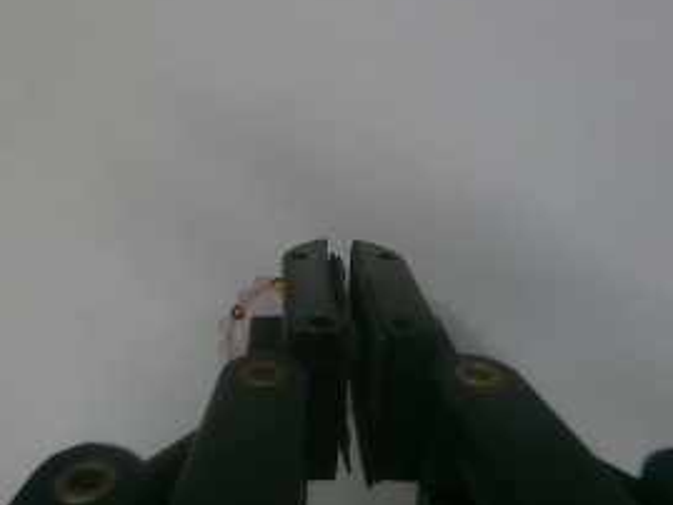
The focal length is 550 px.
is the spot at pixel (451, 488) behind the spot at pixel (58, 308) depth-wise No.
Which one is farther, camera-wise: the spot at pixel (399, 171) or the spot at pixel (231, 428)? The spot at pixel (399, 171).
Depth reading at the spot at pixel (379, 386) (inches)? About 3.0 inches.
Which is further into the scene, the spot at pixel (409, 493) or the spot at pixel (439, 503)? The spot at pixel (409, 493).
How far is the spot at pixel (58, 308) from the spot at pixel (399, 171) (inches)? About 3.7 inches.
